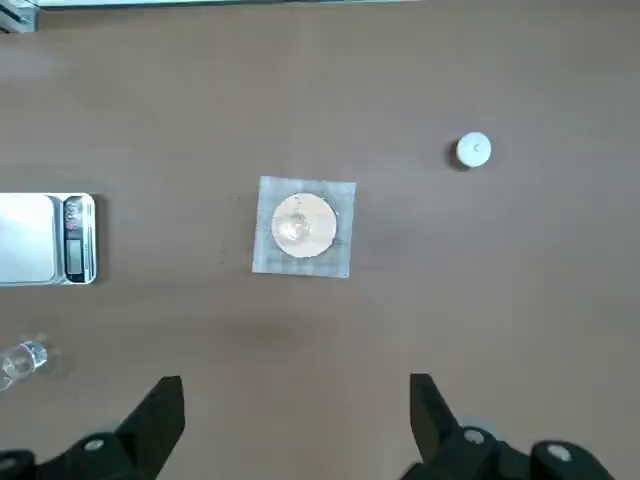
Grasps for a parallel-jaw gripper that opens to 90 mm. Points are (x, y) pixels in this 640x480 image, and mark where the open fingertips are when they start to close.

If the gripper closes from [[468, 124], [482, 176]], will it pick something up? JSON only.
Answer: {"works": true}

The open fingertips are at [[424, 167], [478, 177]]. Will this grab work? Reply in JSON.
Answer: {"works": false, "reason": "slips"}

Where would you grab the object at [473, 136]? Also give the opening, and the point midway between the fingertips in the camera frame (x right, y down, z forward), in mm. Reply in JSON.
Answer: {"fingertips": [[459, 131], [480, 171]], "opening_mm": 71, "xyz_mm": [233, -141, 605]}

